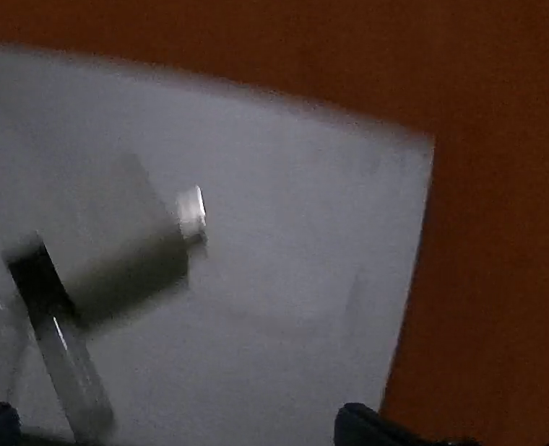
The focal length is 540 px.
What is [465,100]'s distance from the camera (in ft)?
1.142

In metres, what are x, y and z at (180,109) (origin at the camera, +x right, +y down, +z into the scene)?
(-0.054, -0.068, 0.311)

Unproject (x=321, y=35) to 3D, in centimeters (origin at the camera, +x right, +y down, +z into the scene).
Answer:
(3.7, -13.4, 37.1)

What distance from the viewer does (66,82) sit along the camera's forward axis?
32.4cm

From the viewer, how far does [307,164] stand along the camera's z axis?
11.63 inches

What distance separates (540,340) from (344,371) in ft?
0.411

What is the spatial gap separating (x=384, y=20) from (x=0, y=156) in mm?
285

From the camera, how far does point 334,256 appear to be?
267 millimetres

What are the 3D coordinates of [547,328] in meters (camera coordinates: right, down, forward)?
(0.158, 0.055, 0.277)

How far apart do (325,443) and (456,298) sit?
0.115 m

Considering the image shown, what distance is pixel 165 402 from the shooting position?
0.224 m

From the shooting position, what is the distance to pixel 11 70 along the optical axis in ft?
1.089

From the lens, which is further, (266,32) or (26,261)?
(266,32)

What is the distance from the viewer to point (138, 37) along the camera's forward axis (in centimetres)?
36.9

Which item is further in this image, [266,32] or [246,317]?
[266,32]

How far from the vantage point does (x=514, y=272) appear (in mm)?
291

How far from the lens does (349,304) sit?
25.3cm

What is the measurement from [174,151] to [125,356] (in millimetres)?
119

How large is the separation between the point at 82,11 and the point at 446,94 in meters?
0.277

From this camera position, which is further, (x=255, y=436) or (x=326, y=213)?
(x=326, y=213)

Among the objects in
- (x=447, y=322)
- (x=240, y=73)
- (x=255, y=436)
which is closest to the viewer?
(x=255, y=436)

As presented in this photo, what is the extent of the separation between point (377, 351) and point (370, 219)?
7.1 centimetres

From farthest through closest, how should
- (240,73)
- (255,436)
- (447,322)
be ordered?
1. (240,73)
2. (447,322)
3. (255,436)
